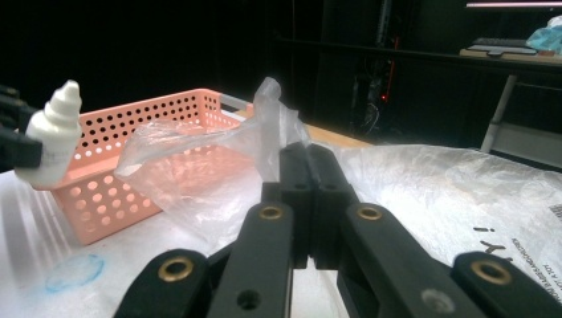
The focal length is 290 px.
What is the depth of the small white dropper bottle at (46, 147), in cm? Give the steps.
Actual size ~ 8.3 cm
Endpoints: (32, 184), (74, 81)
Size in the image = sqrt((74 - 32)**2 + (184 - 81)**2) = 111 px
Distance from the camera = focal length * actual size / size in the image = 290 * 8.3 / 111 = 21.7 cm
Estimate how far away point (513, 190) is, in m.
0.35
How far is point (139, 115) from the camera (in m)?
0.49
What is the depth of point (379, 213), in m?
0.07
